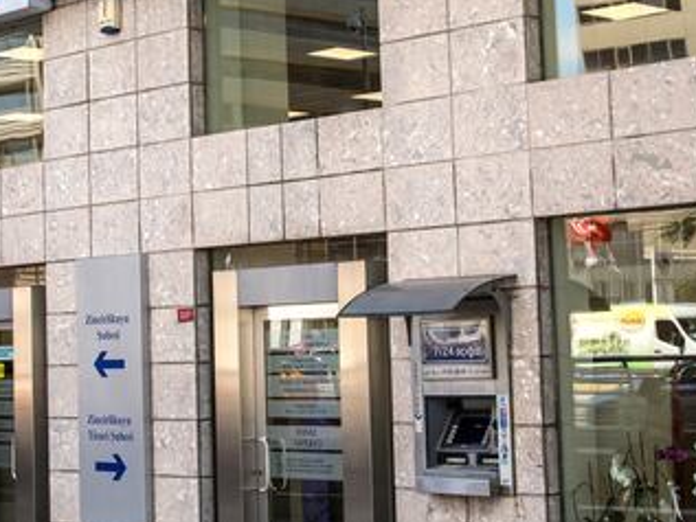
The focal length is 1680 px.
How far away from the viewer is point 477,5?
1033 centimetres

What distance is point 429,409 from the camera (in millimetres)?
10461

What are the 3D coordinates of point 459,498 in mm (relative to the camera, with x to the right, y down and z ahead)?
(688, 1460, 10408)

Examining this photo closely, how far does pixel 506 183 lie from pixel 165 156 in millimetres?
3330

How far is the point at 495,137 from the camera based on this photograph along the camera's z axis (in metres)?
10.2

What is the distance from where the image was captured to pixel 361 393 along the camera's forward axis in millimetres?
11028

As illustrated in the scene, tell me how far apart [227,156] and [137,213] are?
1.08 m

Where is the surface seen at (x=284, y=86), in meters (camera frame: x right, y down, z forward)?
(-0.45, -1.24, 11.90)

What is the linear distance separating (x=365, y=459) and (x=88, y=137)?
3785 mm

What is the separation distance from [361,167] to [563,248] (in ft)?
5.40

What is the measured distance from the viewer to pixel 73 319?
43.7ft

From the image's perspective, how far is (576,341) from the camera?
32.8 ft

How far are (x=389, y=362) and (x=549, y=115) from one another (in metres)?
2.12

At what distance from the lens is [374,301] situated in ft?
33.6

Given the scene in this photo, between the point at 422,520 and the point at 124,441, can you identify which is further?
the point at 124,441

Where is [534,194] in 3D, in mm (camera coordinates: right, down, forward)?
(1109, -398, 9969)

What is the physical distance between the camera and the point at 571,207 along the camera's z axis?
9.79m

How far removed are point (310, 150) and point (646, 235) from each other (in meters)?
2.72

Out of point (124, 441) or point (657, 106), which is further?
point (124, 441)

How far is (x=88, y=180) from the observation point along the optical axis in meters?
13.2

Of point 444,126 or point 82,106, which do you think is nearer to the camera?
point 444,126
